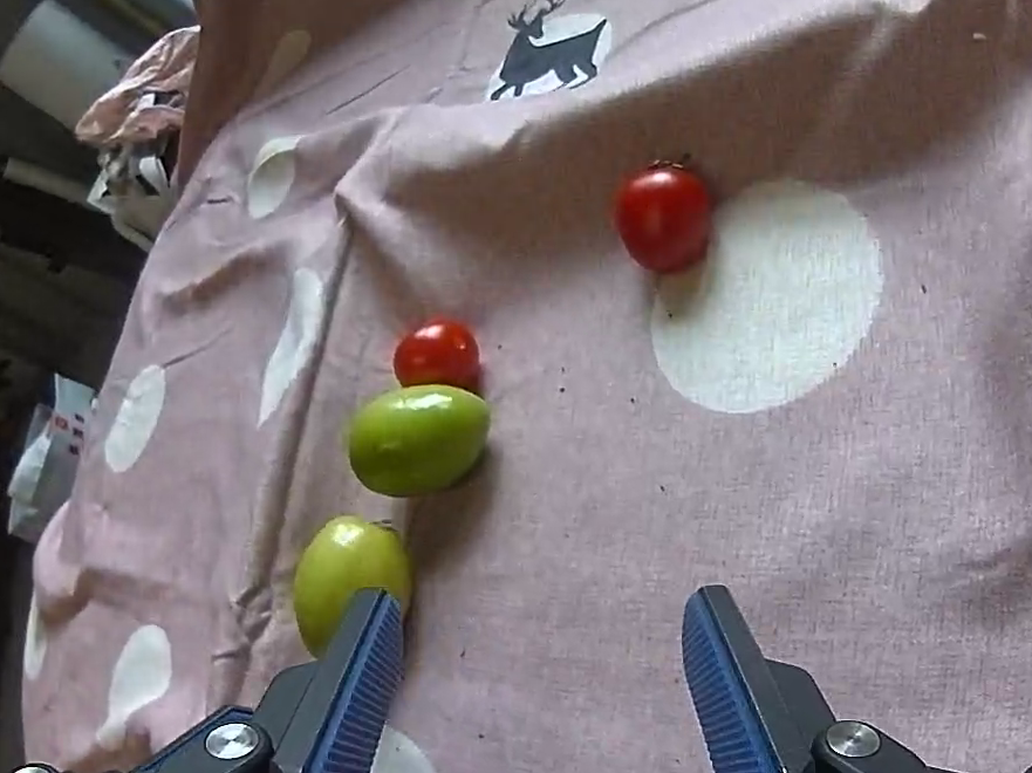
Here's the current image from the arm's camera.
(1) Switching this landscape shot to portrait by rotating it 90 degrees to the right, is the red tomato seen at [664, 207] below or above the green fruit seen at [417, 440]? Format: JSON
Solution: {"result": "below"}
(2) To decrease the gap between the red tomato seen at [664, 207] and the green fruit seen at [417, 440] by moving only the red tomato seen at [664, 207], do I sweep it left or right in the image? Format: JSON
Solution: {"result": "left"}
